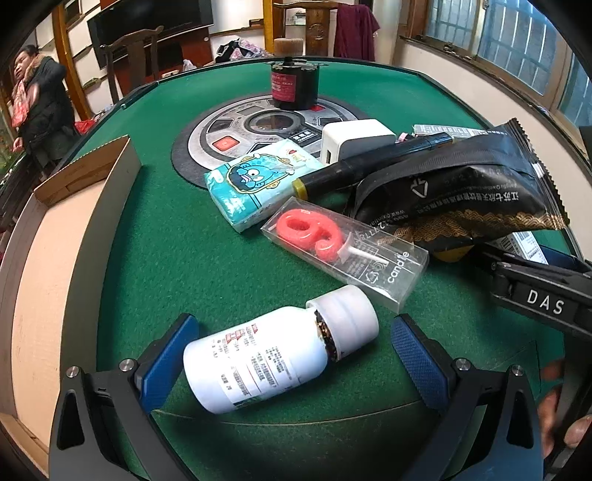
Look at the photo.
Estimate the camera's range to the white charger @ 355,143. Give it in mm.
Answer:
135
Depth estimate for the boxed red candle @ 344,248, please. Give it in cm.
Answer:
11.8
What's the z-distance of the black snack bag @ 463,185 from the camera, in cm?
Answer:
7.3
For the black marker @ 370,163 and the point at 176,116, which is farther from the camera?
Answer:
point at 176,116
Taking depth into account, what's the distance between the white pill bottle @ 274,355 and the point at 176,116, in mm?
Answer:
342
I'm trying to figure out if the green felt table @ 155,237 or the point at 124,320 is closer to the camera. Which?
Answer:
point at 124,320
